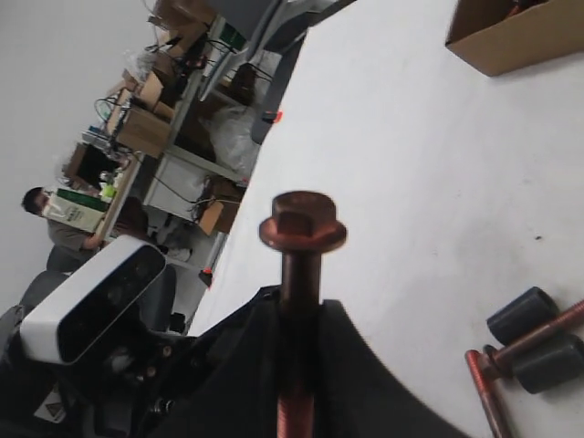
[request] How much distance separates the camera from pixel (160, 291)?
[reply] Around 207.3 cm
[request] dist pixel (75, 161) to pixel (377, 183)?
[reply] Around 290.4 cm
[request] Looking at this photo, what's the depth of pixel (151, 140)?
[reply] Around 199.2 cm
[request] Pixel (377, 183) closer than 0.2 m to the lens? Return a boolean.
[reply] False
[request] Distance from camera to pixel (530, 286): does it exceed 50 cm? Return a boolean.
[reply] False
